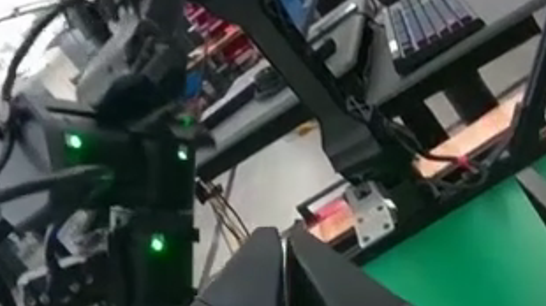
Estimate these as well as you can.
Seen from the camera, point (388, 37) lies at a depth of 44.9 inches.
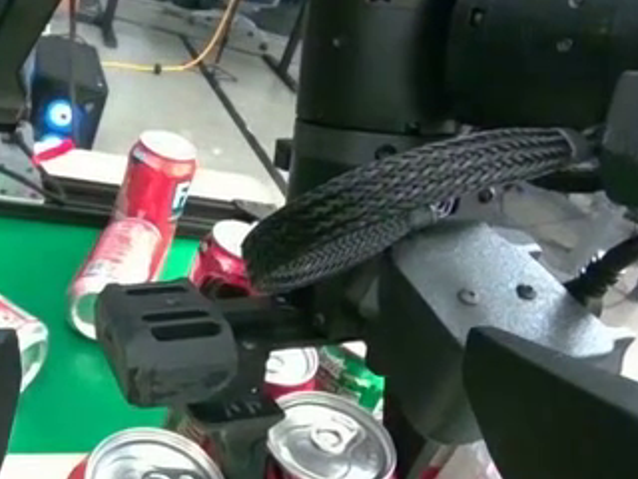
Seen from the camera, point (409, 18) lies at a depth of 7.4 inches.
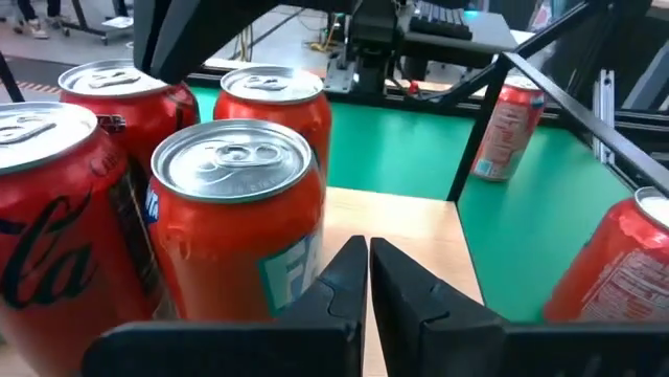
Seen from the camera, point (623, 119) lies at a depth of 24.0 inches.
